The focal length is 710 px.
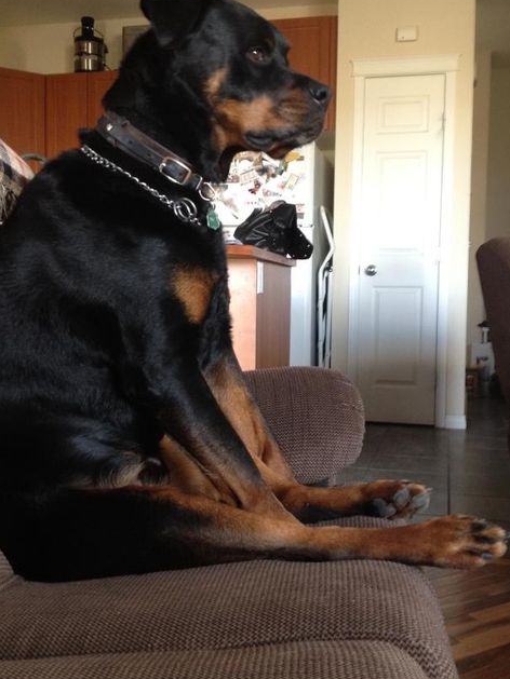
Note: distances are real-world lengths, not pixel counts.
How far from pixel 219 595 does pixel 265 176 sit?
4.60m

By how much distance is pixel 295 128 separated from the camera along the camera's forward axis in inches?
57.1

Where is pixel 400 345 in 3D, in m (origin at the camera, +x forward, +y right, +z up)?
(5.07, 1.04, -0.05)

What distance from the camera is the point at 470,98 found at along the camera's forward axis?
477cm

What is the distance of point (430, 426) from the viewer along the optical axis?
16.3 feet

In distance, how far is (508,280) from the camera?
209 centimetres

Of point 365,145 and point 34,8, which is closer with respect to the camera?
point 365,145

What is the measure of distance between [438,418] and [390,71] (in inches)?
95.2

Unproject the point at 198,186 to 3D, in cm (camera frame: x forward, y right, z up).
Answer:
(122, -10, 26)

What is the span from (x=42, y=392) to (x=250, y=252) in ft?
4.98

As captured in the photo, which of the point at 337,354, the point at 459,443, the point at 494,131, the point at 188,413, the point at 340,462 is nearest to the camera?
the point at 188,413

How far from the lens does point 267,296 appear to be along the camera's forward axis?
2869mm

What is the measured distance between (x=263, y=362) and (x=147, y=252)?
1.85m

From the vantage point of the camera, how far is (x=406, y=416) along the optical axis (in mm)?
5011

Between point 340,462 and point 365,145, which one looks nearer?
point 340,462

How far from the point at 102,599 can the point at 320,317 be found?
479 centimetres

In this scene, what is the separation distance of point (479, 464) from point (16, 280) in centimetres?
306

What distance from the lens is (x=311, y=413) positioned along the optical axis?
54.9 inches

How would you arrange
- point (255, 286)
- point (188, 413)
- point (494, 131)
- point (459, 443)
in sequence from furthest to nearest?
point (494, 131)
point (459, 443)
point (255, 286)
point (188, 413)

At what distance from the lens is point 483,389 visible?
663 centimetres

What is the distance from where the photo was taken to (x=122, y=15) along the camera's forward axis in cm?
609

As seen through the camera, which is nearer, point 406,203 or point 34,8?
point 406,203

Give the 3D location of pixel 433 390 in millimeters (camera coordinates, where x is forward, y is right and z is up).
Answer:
(4969, 1255, -356)
